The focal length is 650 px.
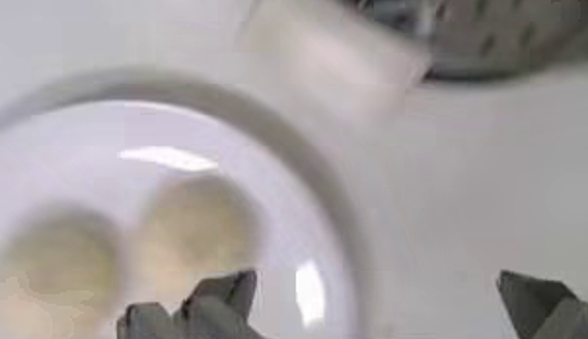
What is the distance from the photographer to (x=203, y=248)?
0.45 metres

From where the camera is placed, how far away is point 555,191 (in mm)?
489

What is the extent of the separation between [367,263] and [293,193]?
75 mm

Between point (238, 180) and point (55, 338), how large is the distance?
156 millimetres

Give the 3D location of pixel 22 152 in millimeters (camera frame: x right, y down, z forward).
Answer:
(-175, -11, 434)

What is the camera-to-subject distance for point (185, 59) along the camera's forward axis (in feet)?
1.48

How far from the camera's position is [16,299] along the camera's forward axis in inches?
17.12

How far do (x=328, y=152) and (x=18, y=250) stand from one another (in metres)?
0.21

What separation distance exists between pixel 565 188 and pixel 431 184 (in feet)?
0.37

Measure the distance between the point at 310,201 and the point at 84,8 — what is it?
20.1cm

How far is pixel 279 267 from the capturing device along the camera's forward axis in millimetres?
458

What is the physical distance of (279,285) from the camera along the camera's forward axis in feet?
1.51

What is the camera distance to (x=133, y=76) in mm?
446

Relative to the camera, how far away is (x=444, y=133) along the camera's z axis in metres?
0.48

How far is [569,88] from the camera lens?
1.606 ft

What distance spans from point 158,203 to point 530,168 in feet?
0.91

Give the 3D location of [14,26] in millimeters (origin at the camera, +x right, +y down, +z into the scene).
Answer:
(-183, -95, 438)

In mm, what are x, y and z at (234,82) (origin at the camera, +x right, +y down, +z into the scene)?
(-41, -61, 455)
